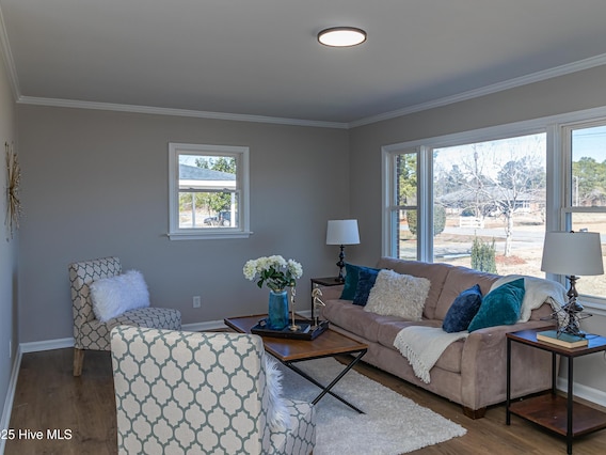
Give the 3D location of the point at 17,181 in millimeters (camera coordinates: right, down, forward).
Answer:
(-2483, -404, 4475)

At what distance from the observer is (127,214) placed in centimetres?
541

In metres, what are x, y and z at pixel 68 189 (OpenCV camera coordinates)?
(-2.35, -0.38, 5.15)

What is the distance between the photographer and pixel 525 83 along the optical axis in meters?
4.11

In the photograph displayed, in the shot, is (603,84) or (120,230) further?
(120,230)

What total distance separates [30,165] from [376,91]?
3.41 meters

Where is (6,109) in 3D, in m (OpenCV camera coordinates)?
(-2.19, -0.87, 3.80)

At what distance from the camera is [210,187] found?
5862 millimetres

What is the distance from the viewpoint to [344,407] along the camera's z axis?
11.6ft

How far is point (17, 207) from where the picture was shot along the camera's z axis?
4514mm

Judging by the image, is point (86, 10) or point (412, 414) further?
point (412, 414)

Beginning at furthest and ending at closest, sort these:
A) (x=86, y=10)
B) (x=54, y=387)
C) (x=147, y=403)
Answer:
(x=54, y=387) → (x=86, y=10) → (x=147, y=403)

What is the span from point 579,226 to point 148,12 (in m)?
3.35

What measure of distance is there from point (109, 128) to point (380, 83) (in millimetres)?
2849

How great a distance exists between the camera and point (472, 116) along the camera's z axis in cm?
466

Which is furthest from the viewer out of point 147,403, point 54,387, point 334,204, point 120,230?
point 334,204

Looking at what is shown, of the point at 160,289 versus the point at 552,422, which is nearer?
the point at 552,422

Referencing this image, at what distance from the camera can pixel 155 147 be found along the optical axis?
552 centimetres

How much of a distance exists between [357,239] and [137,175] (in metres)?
2.51

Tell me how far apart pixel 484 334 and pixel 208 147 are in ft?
12.2

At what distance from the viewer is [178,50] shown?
11.4 feet

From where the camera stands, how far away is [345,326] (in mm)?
4674

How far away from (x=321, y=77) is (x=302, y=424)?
2.82 meters
